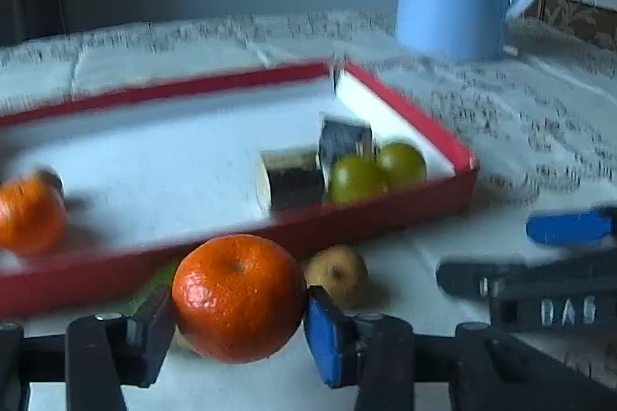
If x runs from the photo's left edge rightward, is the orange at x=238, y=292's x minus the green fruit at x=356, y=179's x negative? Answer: Yes
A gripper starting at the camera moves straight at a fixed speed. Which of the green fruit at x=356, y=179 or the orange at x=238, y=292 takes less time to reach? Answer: The orange
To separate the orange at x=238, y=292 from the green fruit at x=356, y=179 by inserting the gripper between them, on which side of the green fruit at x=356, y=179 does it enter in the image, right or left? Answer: Left
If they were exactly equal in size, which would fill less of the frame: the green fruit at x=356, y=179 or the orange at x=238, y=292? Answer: The green fruit
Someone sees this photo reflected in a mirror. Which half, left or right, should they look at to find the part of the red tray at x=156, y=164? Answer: Right
